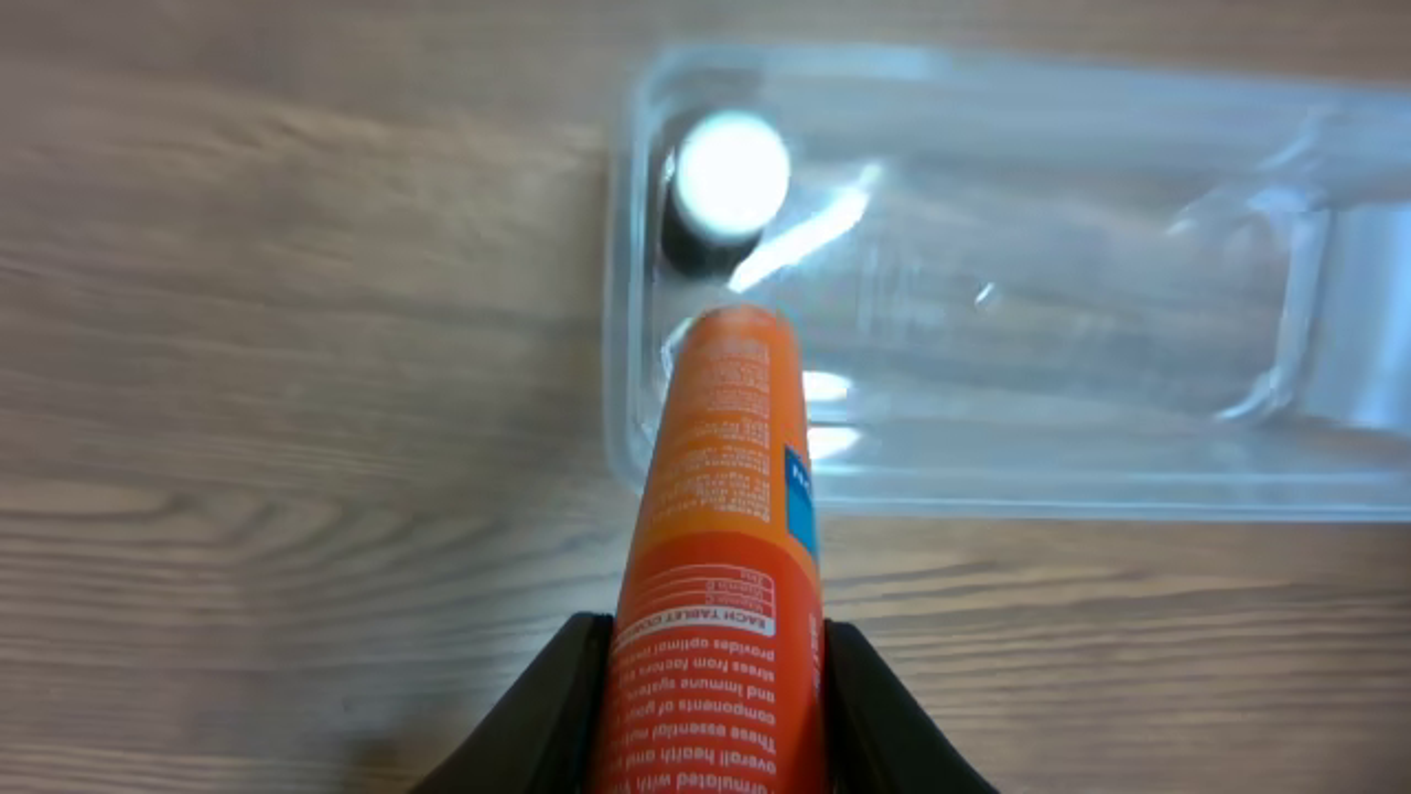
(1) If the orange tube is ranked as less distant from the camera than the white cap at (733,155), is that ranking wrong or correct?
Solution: Correct.
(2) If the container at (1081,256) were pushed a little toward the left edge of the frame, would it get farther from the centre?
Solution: No.
